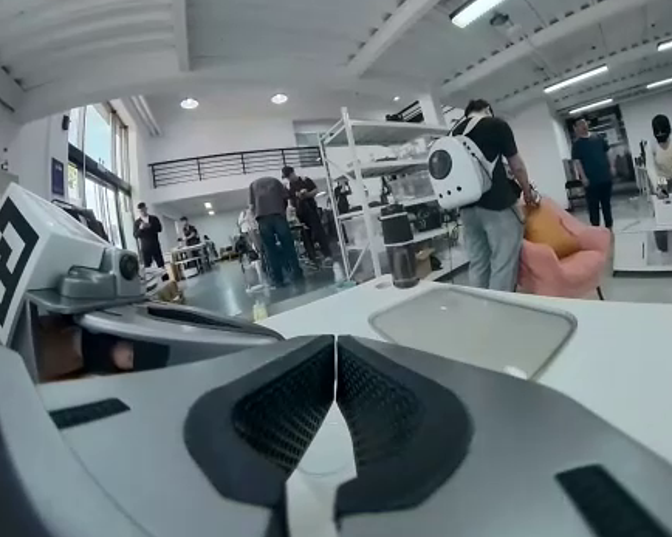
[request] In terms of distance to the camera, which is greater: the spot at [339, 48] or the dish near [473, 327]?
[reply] The spot at [339, 48] is further away.
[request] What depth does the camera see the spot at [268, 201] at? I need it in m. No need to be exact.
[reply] Approximately 2.82 m.
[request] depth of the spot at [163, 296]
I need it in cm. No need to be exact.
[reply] 261 cm.
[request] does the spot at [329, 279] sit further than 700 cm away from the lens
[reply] No
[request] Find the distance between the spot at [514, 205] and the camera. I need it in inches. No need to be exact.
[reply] The depth is 47 in.
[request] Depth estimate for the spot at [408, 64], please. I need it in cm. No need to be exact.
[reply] Its depth is about 246 cm.
